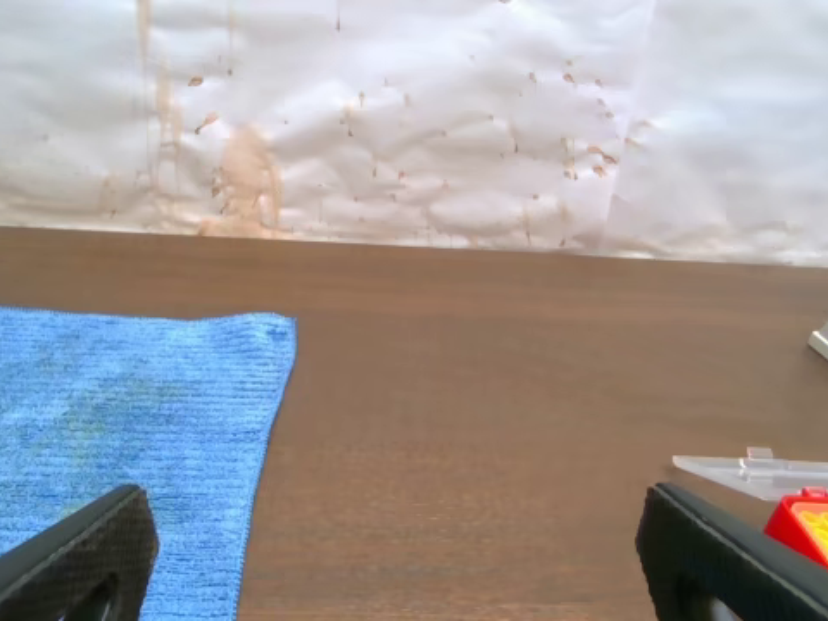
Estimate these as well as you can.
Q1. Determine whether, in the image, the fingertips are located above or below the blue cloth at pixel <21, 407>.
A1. The fingertips appear below the blue cloth at pixel <21, 407> in the image.

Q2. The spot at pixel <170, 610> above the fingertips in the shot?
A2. No.

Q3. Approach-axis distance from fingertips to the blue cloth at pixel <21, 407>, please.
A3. 20.3 cm or so.

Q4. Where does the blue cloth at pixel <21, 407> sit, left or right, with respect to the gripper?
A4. That's left.

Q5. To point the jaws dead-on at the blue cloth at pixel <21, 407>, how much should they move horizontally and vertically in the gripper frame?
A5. It's 24.4 cm left and 13.8 cm down in the gripper's frame.

